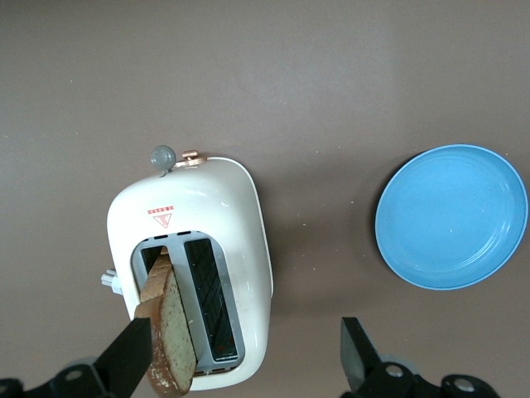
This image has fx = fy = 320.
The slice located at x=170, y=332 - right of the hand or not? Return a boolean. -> false
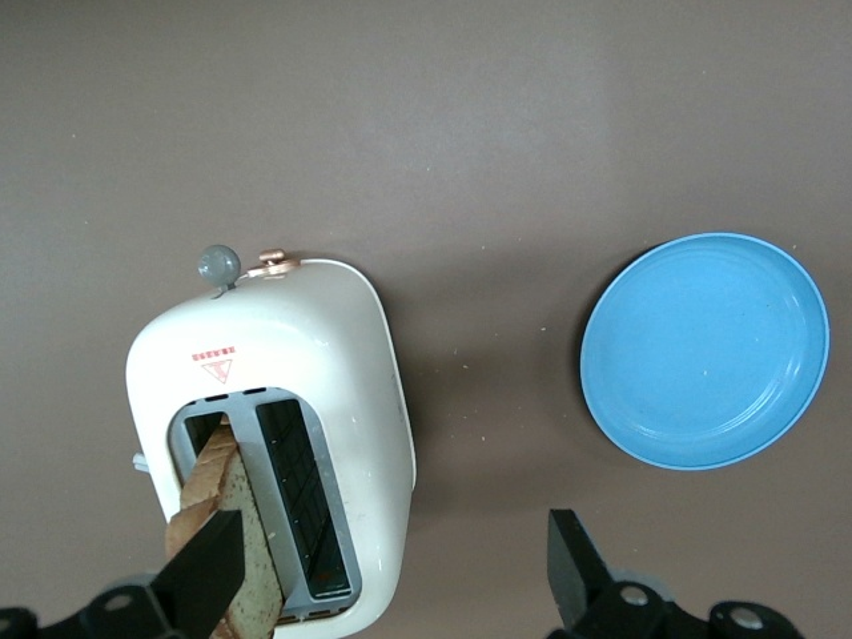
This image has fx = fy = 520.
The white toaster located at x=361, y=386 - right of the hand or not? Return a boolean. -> false
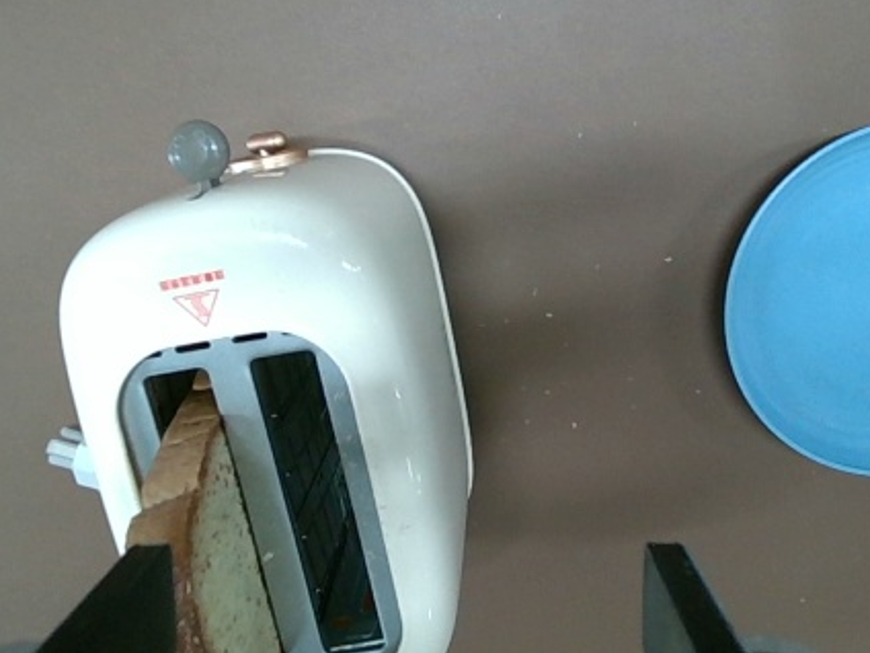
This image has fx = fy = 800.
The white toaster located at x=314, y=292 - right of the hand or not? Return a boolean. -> false
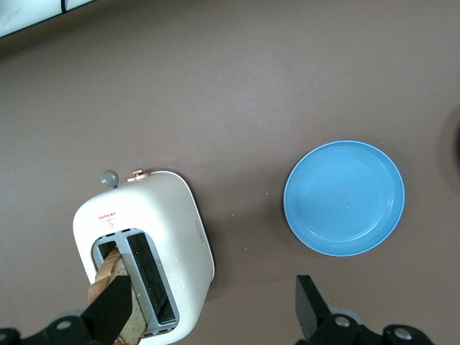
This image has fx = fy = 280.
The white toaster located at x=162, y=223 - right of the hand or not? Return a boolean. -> false
